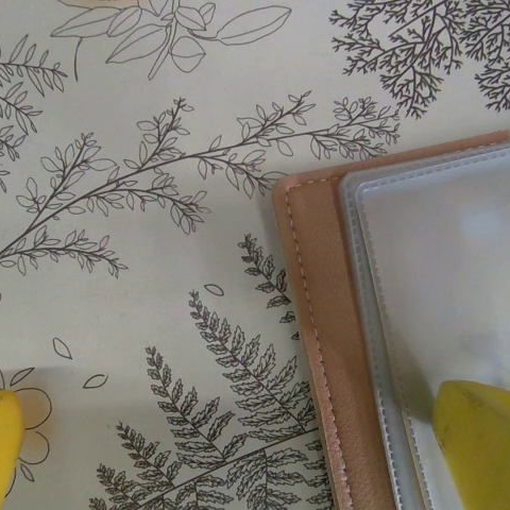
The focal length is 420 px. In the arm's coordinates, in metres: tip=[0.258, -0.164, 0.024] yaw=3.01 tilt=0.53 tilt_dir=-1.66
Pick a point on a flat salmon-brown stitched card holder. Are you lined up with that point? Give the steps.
Flat salmon-brown stitched card holder: pixel (312, 350)
Where the gripper would land: (228, 394)
Gap right in the image: about 0.022 m
Gap up in the image: about 0.011 m
Image right, in the arm's axes = (cos(yaw), sin(yaw)) = (cos(3.01), sin(3.01)) = (-0.991, 0.131)
Image up, in the arm's axes = (-sin(yaw), cos(yaw)) = (-0.131, -0.991)
Move = gap right * image right + gap up * image up = 0.022 * (-0.991, 0.131) + 0.011 * (-0.131, -0.991) = (-0.023, -0.008) m
Target = tip + move = (0.258, -0.164) + (-0.023, -0.008) = (0.235, -0.172) m
Distance to move = sqrt((-0.023)^2 + (-0.008)^2) = 0.024 m
Lined up (within 0.02 m)? 0.024 >= 0.02, so no
